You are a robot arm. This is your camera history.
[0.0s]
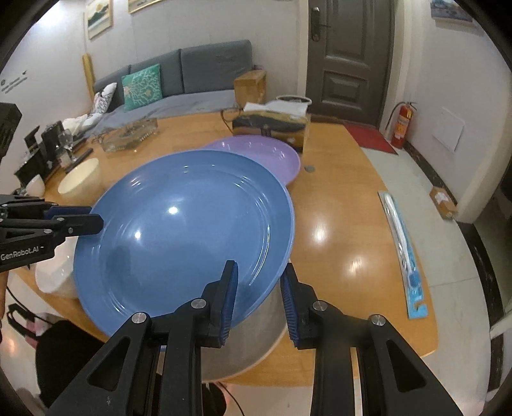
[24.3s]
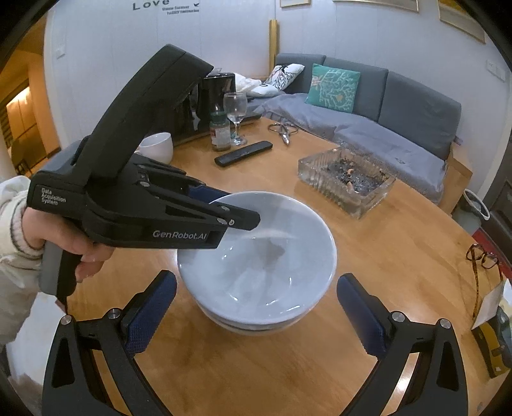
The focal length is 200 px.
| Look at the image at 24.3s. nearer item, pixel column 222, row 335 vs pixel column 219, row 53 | pixel column 222, row 335 |
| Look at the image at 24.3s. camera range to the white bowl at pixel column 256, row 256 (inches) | 7.2 |
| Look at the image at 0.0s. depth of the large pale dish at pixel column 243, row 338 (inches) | 5.8 |
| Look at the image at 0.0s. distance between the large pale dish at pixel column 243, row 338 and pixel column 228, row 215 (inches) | 4.4 |
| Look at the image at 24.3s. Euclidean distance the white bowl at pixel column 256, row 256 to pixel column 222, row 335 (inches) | 3.6 |
